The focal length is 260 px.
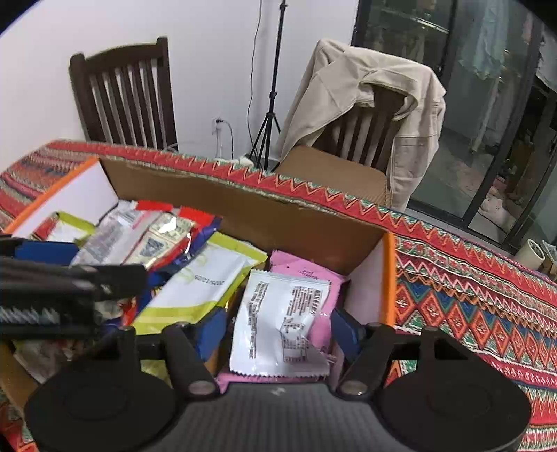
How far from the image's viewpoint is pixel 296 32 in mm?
1039

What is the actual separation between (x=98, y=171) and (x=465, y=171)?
81.67 inches

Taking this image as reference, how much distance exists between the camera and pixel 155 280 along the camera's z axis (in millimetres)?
156

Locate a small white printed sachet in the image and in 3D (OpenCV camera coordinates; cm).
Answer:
[279,330], at (0.0, 5.1, 16.0)

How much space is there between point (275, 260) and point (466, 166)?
1973mm

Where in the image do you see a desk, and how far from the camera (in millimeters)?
(470,296), 237 millimeters

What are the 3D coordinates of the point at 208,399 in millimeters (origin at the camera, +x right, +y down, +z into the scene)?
(-17, 35, 53)

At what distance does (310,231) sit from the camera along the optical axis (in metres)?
0.21

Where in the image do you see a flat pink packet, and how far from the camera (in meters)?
(306, 275), 0.213 meters

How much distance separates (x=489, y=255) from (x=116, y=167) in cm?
51.1

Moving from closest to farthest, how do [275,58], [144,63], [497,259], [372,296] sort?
[372,296] → [497,259] → [144,63] → [275,58]

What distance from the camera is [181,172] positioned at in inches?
8.78

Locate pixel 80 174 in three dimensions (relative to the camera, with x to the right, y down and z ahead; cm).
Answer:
(-22.5, -8.7, 21.8)

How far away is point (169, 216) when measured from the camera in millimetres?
179

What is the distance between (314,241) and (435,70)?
65.90 inches

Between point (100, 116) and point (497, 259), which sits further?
point (100, 116)

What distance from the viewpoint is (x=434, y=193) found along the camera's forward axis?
5.393 feet

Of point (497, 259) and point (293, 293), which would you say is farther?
point (497, 259)

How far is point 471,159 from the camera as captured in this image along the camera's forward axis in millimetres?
1422

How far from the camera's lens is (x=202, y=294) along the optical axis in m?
0.16
